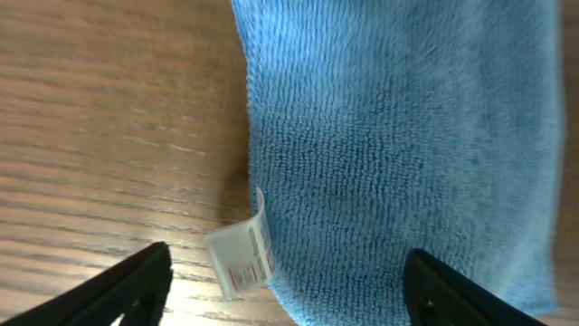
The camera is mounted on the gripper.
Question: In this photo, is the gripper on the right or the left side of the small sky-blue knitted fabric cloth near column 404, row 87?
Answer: left

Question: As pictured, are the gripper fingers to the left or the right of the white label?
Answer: right

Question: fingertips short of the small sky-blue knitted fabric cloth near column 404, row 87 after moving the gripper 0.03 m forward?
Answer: Yes

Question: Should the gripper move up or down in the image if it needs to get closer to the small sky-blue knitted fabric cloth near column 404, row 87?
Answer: up

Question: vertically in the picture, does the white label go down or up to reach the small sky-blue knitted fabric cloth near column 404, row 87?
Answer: up

